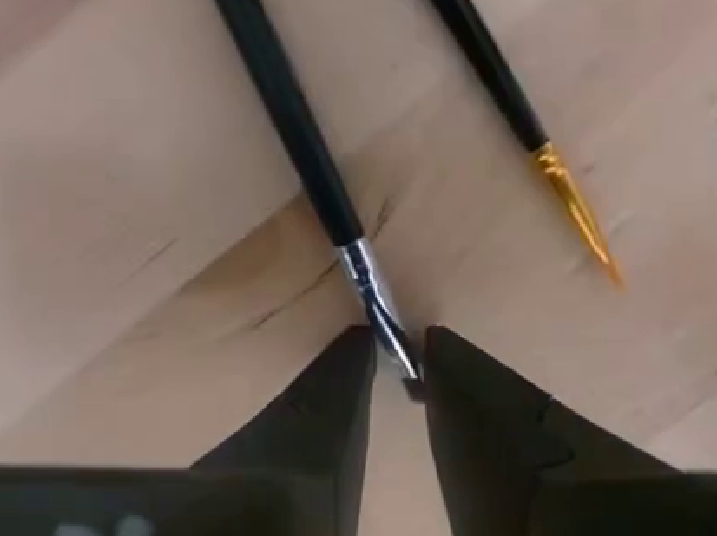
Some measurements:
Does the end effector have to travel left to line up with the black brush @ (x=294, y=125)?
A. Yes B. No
A.
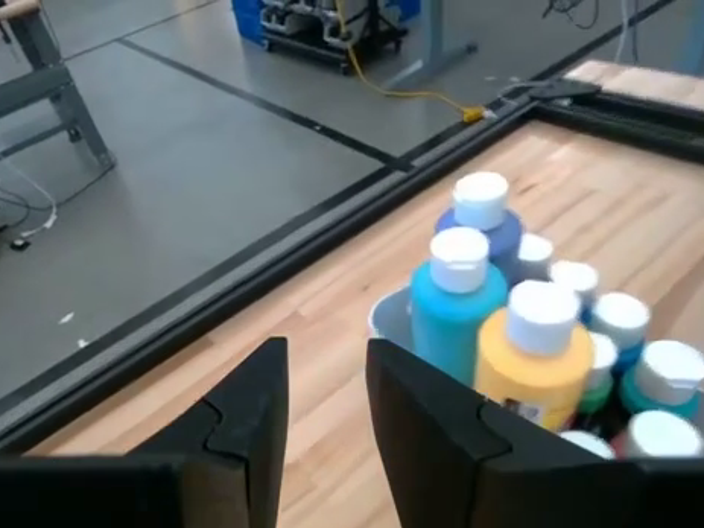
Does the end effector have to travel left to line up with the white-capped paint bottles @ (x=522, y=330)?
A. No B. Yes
A.
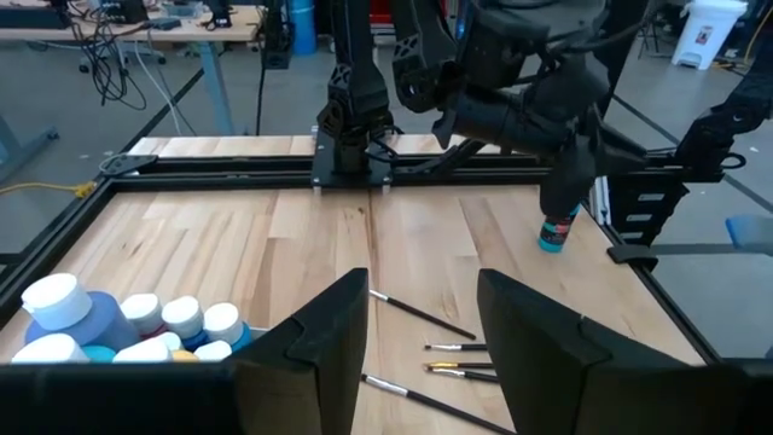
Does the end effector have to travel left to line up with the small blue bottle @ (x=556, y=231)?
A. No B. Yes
A.
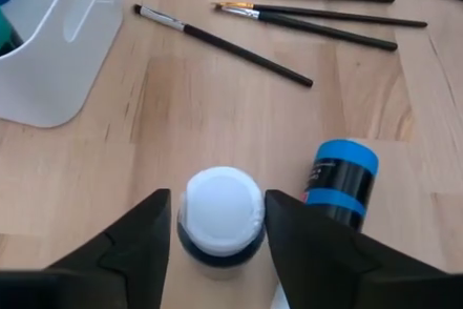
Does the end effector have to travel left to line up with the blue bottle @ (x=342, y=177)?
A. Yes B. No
B.
